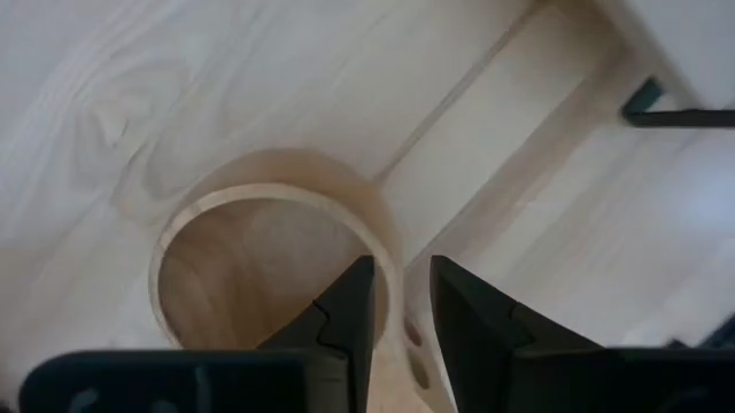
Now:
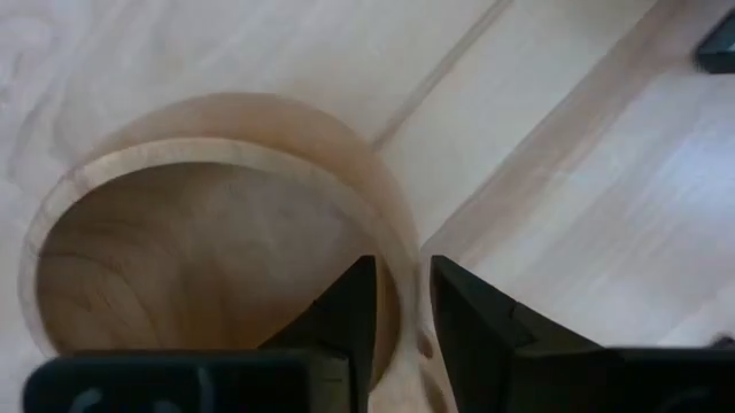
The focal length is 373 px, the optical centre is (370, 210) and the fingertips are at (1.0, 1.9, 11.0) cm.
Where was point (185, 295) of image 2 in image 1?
[231, 293]
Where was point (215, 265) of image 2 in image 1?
[257, 270]
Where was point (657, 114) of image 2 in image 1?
[598, 157]
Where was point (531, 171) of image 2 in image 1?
[498, 202]
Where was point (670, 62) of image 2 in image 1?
[603, 118]
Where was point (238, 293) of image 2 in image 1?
[272, 291]
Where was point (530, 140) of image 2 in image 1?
[496, 178]
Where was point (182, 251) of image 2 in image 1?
[237, 259]
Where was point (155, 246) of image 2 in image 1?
[220, 255]
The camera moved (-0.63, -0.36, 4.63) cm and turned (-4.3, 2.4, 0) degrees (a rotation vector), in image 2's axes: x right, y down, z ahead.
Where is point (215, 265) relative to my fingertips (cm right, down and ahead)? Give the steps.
In image 1: (257, 270)
Lens distortion: small
Corrected for the turn = (257, 270) rotated by (4.3, -2.4, 0) degrees = (241, 242)
Parallax in x = 241 - 215 = 26 px
Pixels from centre = 241 - 370 = -129 px
Depth = (focal length × move right - pixels from centre × move ahead) / parallax = (373 × (-0.63) - (-129) × 4.63) / 26 = (-234.99 - (-597.27)) / 26 = 362.28 / 26 = 13.9 cm
Right of the camera = (x - centre x) × depth / focal length = (215 - 370) × 13.9 / 373 = -5.8 cm
Down from the camera = (y - centre y) × depth / focal length = (265 - 210) × 13.9 / 373 = 2.0 cm
Offset = (right, down, depth) - fingertips = (-5.8, 2.0, 13.9) - (1.0, 1.9, 11.0) = (-6.8, 0.1, 2.9) cm
Between the fingers? no
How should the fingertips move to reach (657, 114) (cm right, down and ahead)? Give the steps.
In image 1: (598, 157)
Lens distortion: small
Corrected for the turn = (598, 157) rotated by (4.3, -2.4, 0) degrees = (580, 130)
Parallax in x = 580 - 657 = -77 px
Pixels from centre = 580 - 370 = 210 px
Depth = (focal length × move right - pixels from centre × move ahead) / parallax = (373 × (-0.63) - 210 × 4.63) / (-77) = (-234.99 - 972.3) / (-77) = -1207.29 / (-77) = 15.7 cm
Right of the camera ≈ 12.3 cm
Down from the camera ≈ -4.1 cm
Offset = (right, down, depth) - fingertips = (12.3, -4.1, 15.7) - (1.0, 1.9, 11.0) = (11.3, -6.0, 4.7) cm
Between the fingers? no
